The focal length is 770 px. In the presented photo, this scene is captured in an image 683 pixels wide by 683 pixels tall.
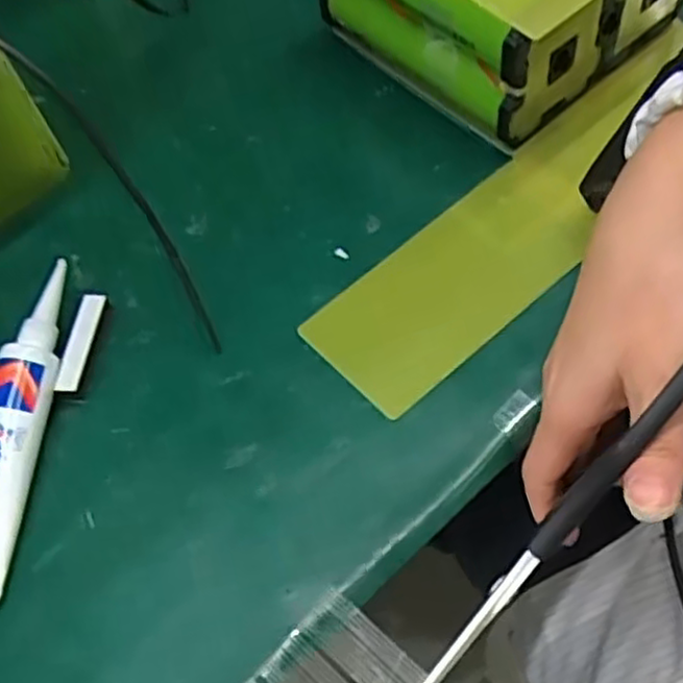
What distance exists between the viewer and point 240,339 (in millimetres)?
352

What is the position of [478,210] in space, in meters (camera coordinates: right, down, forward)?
(0.067, -0.063, 0.380)

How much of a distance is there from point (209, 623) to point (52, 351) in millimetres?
141

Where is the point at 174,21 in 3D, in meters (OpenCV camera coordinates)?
(-0.095, -0.183, 0.478)

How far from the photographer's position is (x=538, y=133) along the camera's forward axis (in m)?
0.40

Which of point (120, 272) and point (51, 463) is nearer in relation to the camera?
point (51, 463)

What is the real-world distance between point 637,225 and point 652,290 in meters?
0.03

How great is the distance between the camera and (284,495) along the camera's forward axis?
0.31 m

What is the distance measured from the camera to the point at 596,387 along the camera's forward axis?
260 millimetres

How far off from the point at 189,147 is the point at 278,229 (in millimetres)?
75

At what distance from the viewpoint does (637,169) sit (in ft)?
0.91

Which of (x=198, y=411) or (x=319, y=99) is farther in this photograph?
(x=319, y=99)

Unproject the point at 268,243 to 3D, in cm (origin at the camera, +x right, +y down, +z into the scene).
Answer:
(-3.5, -4.6, 38.5)

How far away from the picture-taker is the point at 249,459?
32.1cm

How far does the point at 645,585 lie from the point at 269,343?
0.26 metres

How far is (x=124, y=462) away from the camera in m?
0.33

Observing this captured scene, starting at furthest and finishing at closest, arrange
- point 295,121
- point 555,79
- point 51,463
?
1. point 295,121
2. point 555,79
3. point 51,463

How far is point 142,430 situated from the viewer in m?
0.34

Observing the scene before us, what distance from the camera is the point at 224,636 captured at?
11.16 inches

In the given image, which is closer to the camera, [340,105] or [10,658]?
[10,658]

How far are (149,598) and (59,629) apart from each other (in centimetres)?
3.6

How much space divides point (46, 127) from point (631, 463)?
1.043ft

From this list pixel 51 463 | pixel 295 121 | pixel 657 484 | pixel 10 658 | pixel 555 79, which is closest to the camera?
pixel 657 484
